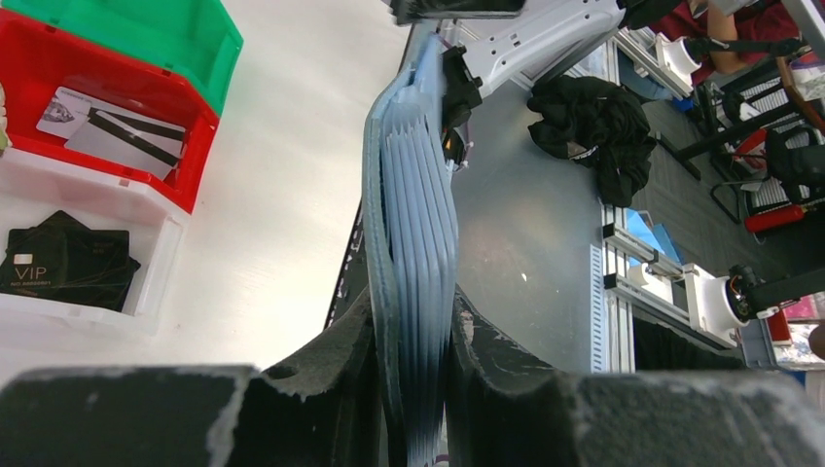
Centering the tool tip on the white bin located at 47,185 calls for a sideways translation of 12.4 inches left.
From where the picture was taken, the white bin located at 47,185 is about 14.0 inches away.
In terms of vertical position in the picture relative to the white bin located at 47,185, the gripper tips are further down.
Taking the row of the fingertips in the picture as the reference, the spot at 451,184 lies above it.
